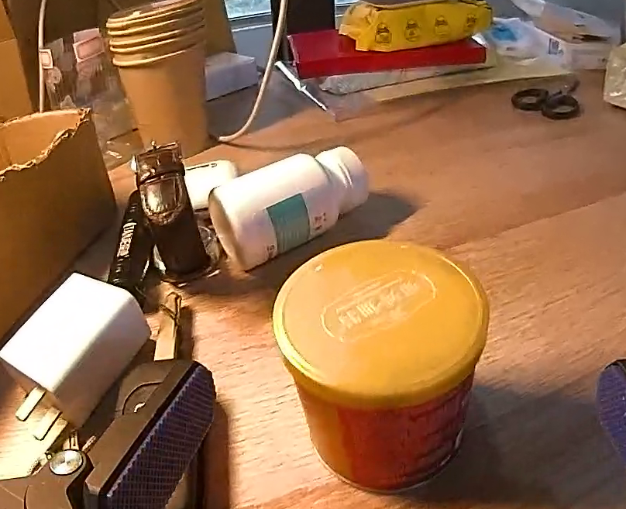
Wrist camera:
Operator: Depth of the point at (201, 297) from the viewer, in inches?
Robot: 9.0 inches.
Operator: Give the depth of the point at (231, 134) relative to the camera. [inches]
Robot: 14.7 inches.
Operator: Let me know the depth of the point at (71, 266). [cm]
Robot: 24.7 centimeters.
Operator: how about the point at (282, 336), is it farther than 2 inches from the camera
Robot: Yes.
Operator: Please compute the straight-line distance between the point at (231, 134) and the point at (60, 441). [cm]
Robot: 27.2 centimeters.
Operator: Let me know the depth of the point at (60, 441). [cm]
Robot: 16.3 centimeters.
